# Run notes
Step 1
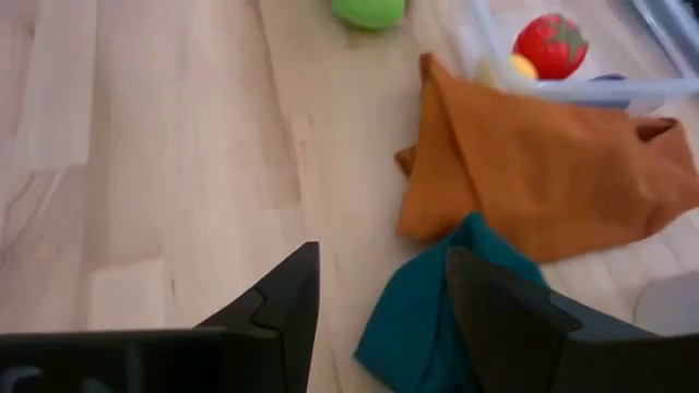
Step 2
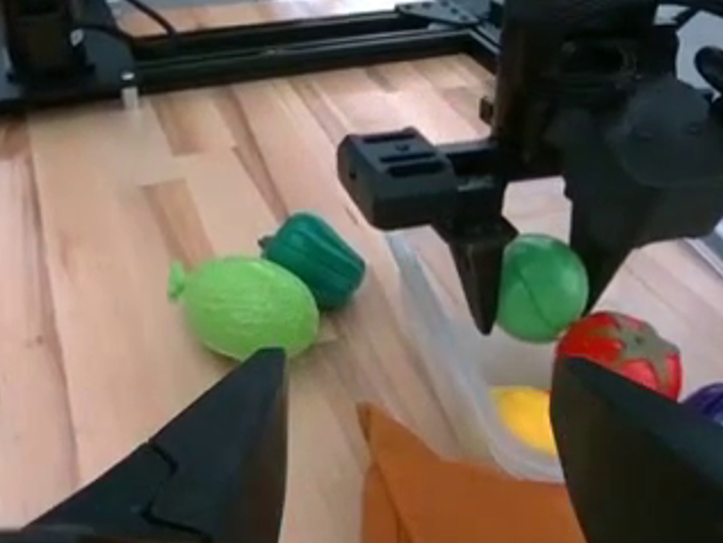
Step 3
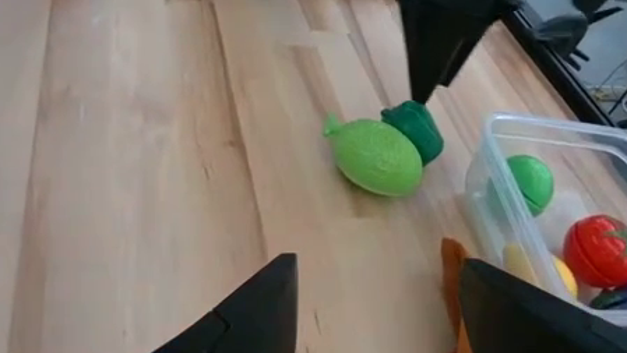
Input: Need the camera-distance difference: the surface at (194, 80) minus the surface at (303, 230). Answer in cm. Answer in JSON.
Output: {"estimate_cm": 7.0}
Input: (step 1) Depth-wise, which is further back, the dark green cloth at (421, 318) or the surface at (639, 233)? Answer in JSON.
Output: {"estimate": "surface at (639, 233)"}
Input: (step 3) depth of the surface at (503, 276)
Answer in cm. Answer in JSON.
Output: {"estimate_cm": 9.2}
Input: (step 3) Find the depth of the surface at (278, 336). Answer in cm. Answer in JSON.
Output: {"estimate_cm": 7.6}
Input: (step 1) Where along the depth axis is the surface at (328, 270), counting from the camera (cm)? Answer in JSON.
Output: {"estimate_cm": 23.0}
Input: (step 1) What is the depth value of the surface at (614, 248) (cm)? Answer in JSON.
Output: {"estimate_cm": 25.5}
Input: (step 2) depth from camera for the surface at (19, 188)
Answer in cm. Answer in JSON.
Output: {"estimate_cm": 47.8}
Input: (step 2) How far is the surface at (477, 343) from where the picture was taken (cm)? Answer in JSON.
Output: {"estimate_cm": 39.0}
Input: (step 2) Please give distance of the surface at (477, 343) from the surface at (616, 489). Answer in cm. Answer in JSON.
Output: {"estimate_cm": 30.3}
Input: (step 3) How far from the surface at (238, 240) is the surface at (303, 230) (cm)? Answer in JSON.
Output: {"estimate_cm": 4.6}
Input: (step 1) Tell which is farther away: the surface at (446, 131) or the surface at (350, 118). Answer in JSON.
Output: {"estimate": "surface at (350, 118)"}
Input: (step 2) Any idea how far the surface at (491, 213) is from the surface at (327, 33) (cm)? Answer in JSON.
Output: {"estimate_cm": 43.5}
